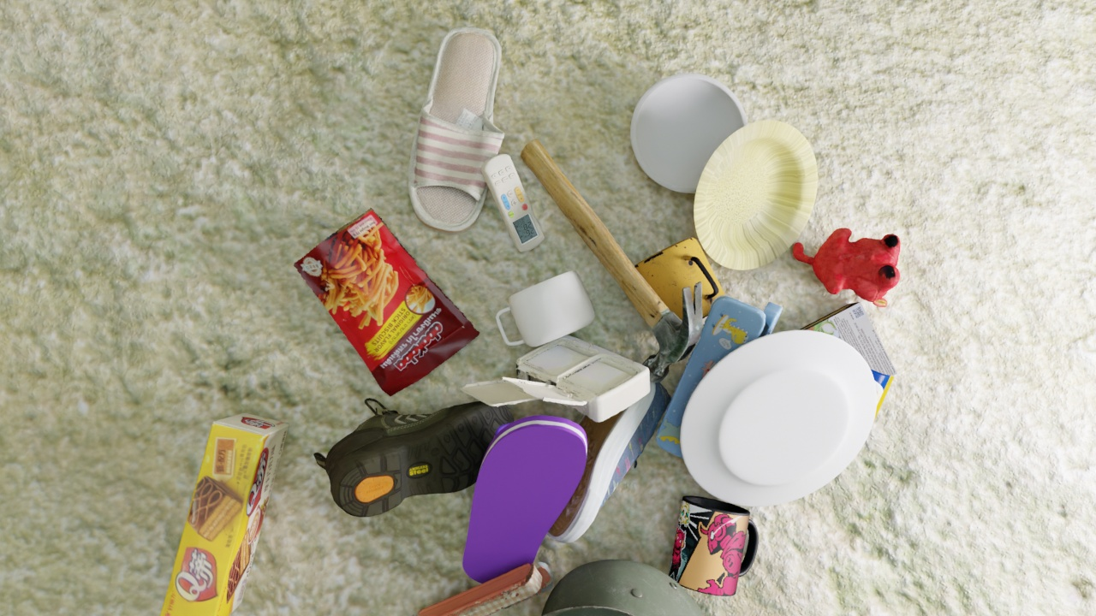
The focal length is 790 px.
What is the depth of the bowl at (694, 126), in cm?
99.4
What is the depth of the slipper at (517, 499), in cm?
92.4
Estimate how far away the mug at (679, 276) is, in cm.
94.6
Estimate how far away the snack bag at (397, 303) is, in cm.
97.5
